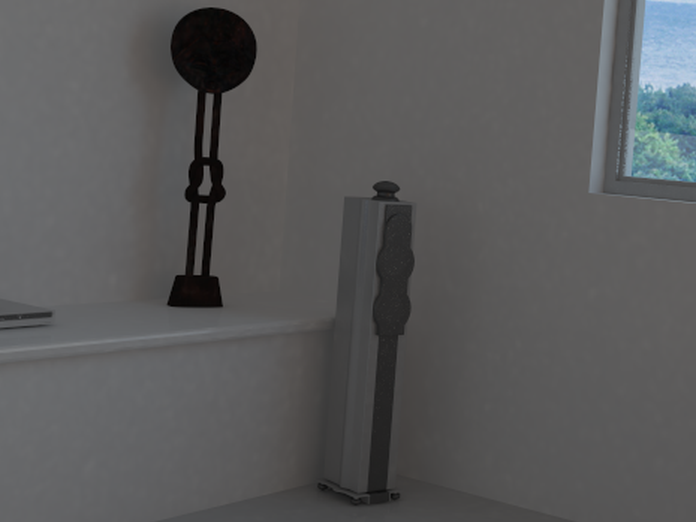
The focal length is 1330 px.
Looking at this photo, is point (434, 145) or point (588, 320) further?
point (434, 145)

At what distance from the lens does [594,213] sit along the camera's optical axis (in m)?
4.74

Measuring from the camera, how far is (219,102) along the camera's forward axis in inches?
200

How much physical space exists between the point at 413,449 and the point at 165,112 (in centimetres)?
164

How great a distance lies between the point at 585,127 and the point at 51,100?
1904 mm

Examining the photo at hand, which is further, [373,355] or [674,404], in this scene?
[373,355]

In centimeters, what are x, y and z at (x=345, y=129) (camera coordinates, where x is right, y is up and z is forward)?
(-1, 55, 552)

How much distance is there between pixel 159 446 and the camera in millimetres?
4569

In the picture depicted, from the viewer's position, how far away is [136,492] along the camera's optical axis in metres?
4.52

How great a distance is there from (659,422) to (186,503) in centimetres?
166

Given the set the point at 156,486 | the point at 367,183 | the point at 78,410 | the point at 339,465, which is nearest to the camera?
the point at 78,410

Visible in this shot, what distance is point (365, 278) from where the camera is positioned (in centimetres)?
487

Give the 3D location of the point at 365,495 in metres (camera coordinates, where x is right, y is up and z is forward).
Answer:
(0.07, -0.85, 4.89)

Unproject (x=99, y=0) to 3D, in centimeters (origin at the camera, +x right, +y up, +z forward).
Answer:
(-90, 95, 490)

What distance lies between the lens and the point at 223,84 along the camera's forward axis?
5060mm

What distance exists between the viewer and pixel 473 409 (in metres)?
5.12

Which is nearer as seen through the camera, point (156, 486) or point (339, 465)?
point (156, 486)

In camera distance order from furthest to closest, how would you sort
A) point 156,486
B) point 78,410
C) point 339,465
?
point 339,465
point 156,486
point 78,410

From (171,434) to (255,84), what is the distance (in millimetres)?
1621

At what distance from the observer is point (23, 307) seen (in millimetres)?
4470

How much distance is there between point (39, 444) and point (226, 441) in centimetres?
79

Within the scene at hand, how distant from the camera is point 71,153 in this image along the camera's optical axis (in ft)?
16.0

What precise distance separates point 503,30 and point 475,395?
4.61 feet
